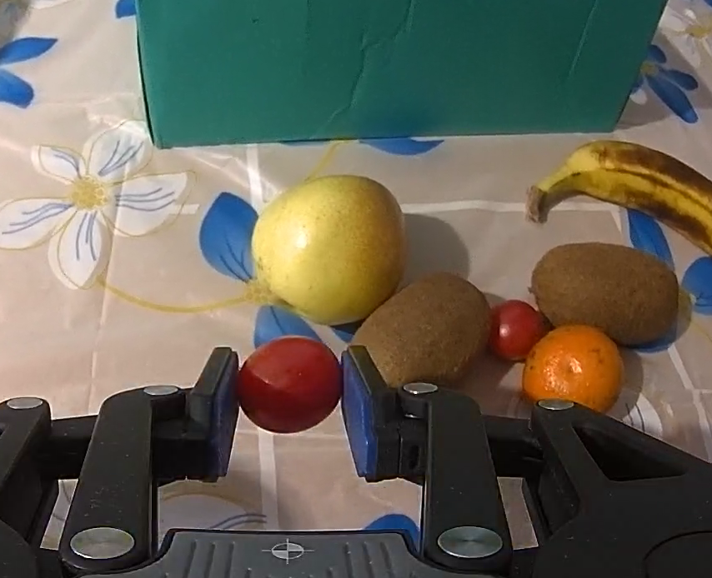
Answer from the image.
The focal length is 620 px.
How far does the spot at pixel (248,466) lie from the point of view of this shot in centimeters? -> 23 centimeters.
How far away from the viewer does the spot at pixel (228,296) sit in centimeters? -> 27 centimeters.
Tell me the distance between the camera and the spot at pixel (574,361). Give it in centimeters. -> 23 centimeters.
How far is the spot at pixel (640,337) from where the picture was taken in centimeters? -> 26 centimeters.
